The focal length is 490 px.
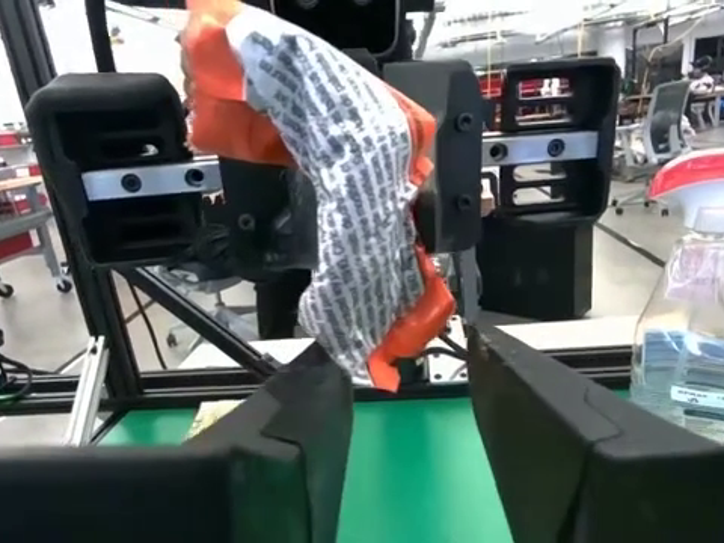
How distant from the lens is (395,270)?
9.5cm

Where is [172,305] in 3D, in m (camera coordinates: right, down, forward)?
(-0.223, 0.040, 0.575)

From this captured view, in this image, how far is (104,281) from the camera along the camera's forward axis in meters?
0.578

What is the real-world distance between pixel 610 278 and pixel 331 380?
333.7 centimetres

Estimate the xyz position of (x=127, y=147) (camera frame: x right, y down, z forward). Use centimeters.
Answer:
(-7.7, -4.1, 15.9)

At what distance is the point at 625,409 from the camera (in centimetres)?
6.6

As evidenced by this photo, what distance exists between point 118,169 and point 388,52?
0.333 ft

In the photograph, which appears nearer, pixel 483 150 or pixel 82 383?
pixel 483 150

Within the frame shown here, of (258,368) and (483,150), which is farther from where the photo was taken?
(258,368)

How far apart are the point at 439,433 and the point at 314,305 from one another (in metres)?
0.456

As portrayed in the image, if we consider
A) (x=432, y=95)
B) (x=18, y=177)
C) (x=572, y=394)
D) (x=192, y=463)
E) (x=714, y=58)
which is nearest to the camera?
(x=192, y=463)

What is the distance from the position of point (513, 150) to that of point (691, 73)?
5.318 metres

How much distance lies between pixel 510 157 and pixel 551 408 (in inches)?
4.75

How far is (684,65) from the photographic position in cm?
430.0

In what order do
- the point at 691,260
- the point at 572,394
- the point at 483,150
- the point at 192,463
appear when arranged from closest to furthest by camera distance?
the point at 192,463, the point at 572,394, the point at 483,150, the point at 691,260

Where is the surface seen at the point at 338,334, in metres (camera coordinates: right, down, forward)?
(-0.004, 0.012, 0.092)

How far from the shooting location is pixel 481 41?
14.837ft

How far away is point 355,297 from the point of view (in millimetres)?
92

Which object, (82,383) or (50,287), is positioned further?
(50,287)

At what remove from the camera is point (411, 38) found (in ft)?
0.586

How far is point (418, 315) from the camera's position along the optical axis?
9.9cm

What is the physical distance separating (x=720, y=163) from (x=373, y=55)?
29.0 cm

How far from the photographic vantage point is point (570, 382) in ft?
0.245
